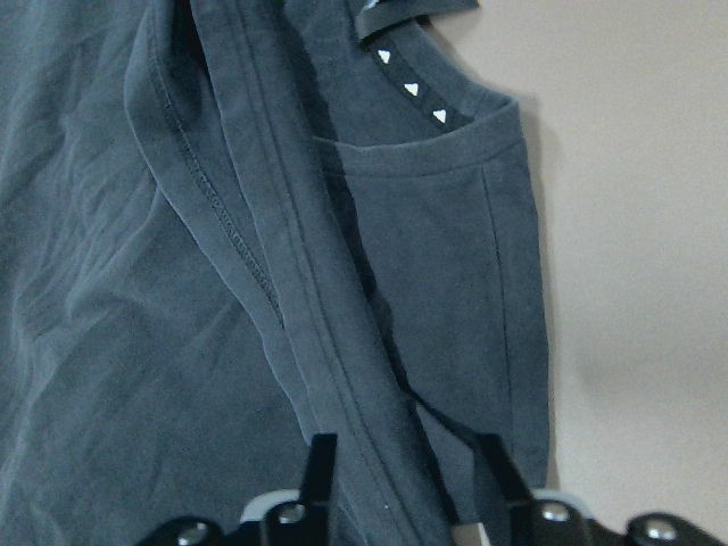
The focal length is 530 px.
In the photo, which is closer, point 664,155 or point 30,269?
point 664,155

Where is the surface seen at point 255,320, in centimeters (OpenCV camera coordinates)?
(-4.9, 2.2, 23.2)

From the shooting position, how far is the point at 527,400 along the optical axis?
0.20 metres

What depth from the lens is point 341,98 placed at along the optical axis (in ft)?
0.83

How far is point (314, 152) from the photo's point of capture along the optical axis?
0.745ft

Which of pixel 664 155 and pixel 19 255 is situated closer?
pixel 664 155

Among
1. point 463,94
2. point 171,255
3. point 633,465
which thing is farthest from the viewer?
point 171,255

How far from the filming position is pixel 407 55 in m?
0.24

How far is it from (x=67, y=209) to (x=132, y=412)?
125 millimetres

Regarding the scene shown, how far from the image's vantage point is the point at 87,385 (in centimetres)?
26.2

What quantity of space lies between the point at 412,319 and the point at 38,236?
228 mm

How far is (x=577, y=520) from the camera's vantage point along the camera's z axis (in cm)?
10.1

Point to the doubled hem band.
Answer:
(284, 263)

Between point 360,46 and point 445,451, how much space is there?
187 mm

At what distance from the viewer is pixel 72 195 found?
0.30 m

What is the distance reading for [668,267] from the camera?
0.626 ft

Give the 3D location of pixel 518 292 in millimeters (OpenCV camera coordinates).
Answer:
(61, 9, 208)

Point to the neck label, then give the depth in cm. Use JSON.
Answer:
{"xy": [408, 85], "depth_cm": 23.9}

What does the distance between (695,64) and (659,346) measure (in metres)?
0.11
